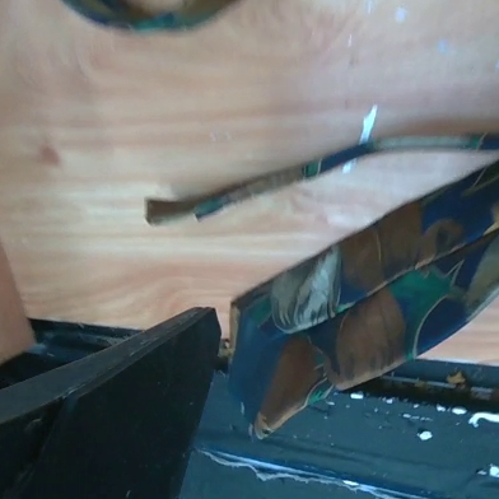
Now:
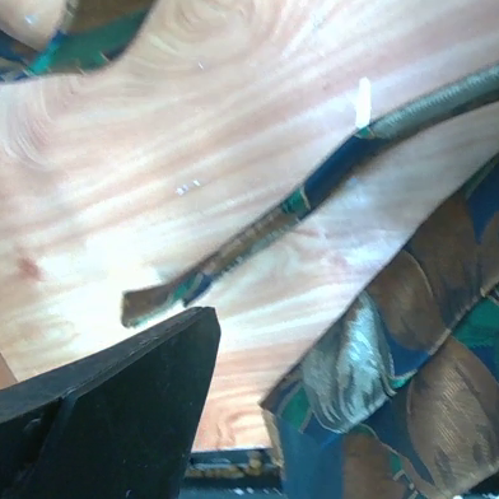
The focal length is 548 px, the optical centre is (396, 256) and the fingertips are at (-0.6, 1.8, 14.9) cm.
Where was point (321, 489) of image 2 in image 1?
[257, 371]
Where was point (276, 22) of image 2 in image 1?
[325, 50]
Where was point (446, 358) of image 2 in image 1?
[376, 300]
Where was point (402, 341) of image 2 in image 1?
[351, 283]
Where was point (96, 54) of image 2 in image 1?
[181, 26]
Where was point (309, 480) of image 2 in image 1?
[251, 362]
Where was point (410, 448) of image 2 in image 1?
[333, 351]
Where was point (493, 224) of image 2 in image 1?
[434, 227]
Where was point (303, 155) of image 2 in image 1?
[316, 141]
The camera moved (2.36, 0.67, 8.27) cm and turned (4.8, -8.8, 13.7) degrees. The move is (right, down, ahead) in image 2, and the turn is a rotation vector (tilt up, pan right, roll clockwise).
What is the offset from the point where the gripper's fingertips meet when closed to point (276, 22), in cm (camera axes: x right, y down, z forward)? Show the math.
In image 1: (325, 50)
Lens distortion: small
Without the rotation = (325, 50) rotated by (-4.8, 8.8, -13.7) degrees = (370, 115)
Shift in x = 370 - 276 = 94 px
Pixels from centre = 370 - 396 = -26 px
Depth = (focal length × move right - pixels from centre × move ahead) / shift = (548 × 2.36 - (-26) × 8.27) / 94 = (1293.28 - (-215.02)) / 94 = 1508.3 / 94 = 16.0 cm
Right of the camera = (x - centre x) × depth / focal length = (276 - 396) × 16.0 / 548 = -3.5 cm
Down from the camera = (y - centre y) × depth / focal length = (22 - 256) × 16.0 / 548 = -6.8 cm
Offset = (right, down, depth) - fingertips = (-3.5, -6.8, 16.0) - (-0.6, 1.8, 14.9) = (-2.9, -8.6, 1.1) cm
Is that point where the fingertips would close? no
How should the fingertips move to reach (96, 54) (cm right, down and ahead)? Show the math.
In image 1: (181, 26)
Lens distortion: small
Without the rotation = (181, 26) rotated by (-4.8, 8.8, -13.7) degrees = (238, 131)
Shift in x = 238 - 96 = 142 px
Pixels from centre = 238 - 396 = -158 px
Depth = (focal length × move right - pixels from centre × move ahead) / shift = (548 × 2.36 - (-158) × 8.27) / 142 = (1293.28 - (-1306.66)) / 142 = 2599.94 / 142 = 18.3 cm
Right of the camera ≈ -10.2 cm
Down from the camera ≈ -6.8 cm
Offset = (right, down, depth) - fingertips = (-10.2, -6.8, 18.3) - (-0.6, 1.8, 14.9) = (-9.6, -8.6, 3.4) cm
Is that point where the fingertips would close? no
